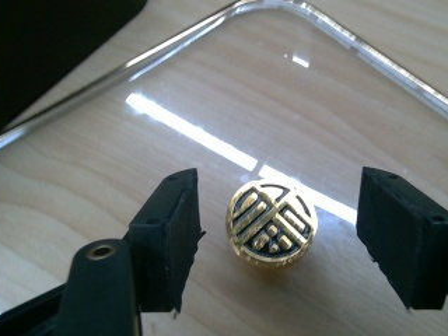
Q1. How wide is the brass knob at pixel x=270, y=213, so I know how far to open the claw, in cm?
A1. 3.7 cm wide.

